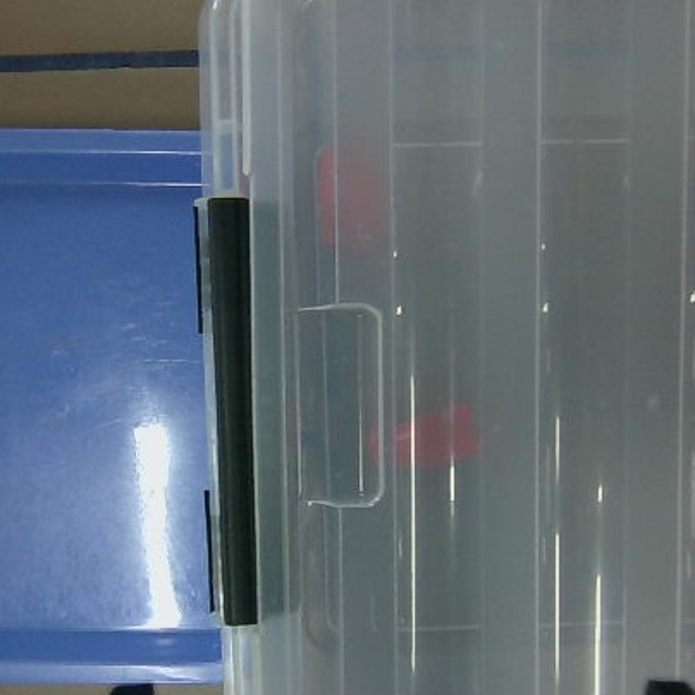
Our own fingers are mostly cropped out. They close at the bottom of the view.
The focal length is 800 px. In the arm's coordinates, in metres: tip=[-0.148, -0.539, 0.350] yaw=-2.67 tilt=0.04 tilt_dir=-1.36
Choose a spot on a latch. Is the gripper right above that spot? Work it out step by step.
Latch: pixel (233, 417)
Spot straight below the gripper: (357, 459)
Offset right in the image: about -0.055 m
Offset up in the image: about 0.042 m
Image right, in the arm's axes = (cos(yaw), sin(yaw)) = (cos(-2.67), sin(-2.67)) = (-0.891, -0.454)
Image up, in the arm's axes = (-sin(yaw), cos(yaw)) = (0.454, -0.891)
Move = offset right * image right + offset up * image up = -0.055 * (-0.891, -0.454) + 0.042 * (0.454, -0.891) = (0.068, -0.012) m
New position = tip + move = (-0.148, -0.539) + (0.068, -0.012) = (-0.080, -0.551) m
Distance to move = sqrt(0.068^2 + (-0.012)^2) = 0.069 m
Lined up (within 0.02 m)? 0.069 >= 0.02, so no
